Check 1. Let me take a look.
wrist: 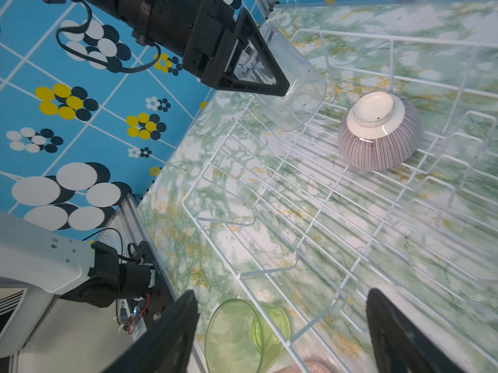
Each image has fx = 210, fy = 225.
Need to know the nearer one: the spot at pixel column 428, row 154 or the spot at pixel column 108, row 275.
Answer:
Going with the spot at pixel column 428, row 154.
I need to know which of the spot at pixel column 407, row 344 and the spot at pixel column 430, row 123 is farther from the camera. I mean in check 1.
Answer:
That would be the spot at pixel column 430, row 123.
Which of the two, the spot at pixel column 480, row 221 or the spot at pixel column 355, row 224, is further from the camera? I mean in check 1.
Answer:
The spot at pixel column 355, row 224 is deeper.
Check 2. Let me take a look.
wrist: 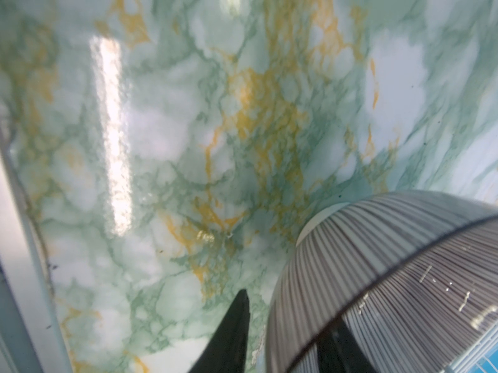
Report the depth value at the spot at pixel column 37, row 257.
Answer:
Looks like 9.3 cm.
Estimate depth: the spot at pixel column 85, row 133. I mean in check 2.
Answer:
About 7.5 cm from the camera.
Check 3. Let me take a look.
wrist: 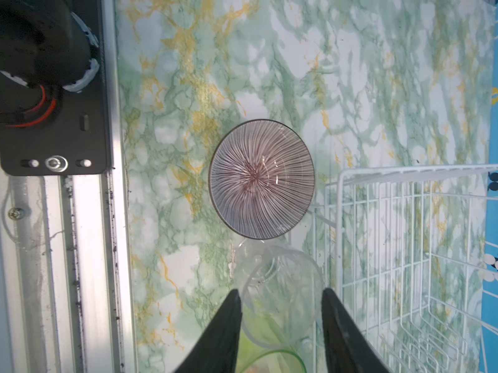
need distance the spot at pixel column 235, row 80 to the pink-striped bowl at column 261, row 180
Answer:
Roughly 11.8 cm in a straight line.
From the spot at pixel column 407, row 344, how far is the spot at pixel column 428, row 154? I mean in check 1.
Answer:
About 29.8 cm, straight-line.
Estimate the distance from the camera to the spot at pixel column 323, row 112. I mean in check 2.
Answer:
8.4 cm, roughly.
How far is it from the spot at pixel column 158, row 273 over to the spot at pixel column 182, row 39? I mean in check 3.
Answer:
Around 23.9 cm.
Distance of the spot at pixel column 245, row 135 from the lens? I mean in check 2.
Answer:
Looks like 8.3 cm.
